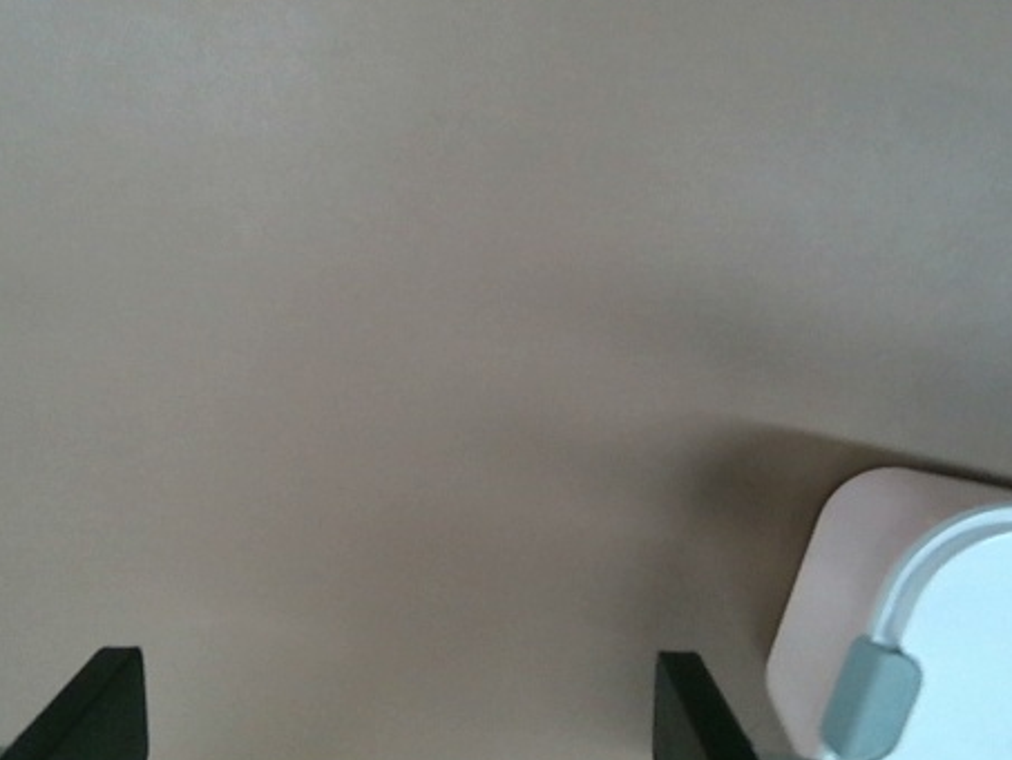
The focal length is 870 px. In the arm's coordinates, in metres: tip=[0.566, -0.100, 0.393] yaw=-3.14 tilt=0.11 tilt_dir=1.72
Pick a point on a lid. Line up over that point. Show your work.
Lid: pixel (999, 685)
Spot straight below the gripper: (427, 343)
Error right in the picture ≈ 0.294 m
Error up in the picture ≈ -0.158 m
Picture right, in the arm's axes = (cos(yaw), sin(yaw)) = (cos(-3.14), sin(-3.14)) = (-1.000, -0.002)
Picture up, in the arm's axes = (-sin(yaw), cos(yaw)) = (0.002, -1.000)
Move = error right × picture right + error up × picture up = 0.294 × (-1.000, -0.002) + (-0.158) × (0.002, -1.000) = (-0.294, 0.157) m
Goal = tip + move = (0.566, -0.100) + (-0.294, 0.157) = (0.272, 0.057) m
Length of the move = √((-0.294)² + 0.157²) = 0.333 m
Lined up before the move (within 0.02 m)? 0.333 ≥ 0.02, so no
